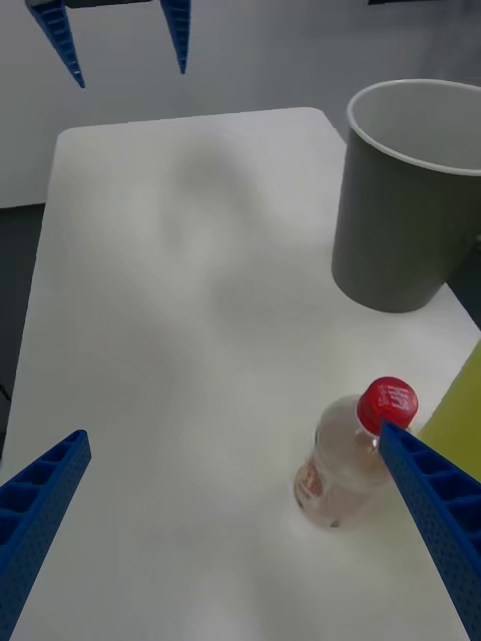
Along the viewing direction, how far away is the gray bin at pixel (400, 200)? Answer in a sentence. In this image, the depth of the gray bin at pixel (400, 200) is roughly 406 mm.
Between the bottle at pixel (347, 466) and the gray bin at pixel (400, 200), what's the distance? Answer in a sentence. distance from the bottle at pixel (347, 466) to the gray bin at pixel (400, 200) is roughly 282 mm
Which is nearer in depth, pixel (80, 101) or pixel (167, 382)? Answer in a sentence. Comparing how far pixel (80, 101) and pixel (167, 382) are from the camera, the nearer is pixel (167, 382).
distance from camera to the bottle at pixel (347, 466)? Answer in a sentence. The z-distance from the camera to the bottle at pixel (347, 466) is 264 mm.
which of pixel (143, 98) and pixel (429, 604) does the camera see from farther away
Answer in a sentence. Given pixel (143, 98) and pixel (429, 604), the farther one from the lens is pixel (143, 98).
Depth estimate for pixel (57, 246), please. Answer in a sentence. From the viewpoint of this photo, pixel (57, 246) is 616 mm away.
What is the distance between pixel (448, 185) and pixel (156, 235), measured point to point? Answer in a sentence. The segment joining pixel (448, 185) and pixel (156, 235) has a length of 430 mm.
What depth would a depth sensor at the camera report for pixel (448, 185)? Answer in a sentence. Pixel (448, 185) sits 368 mm from the camera.
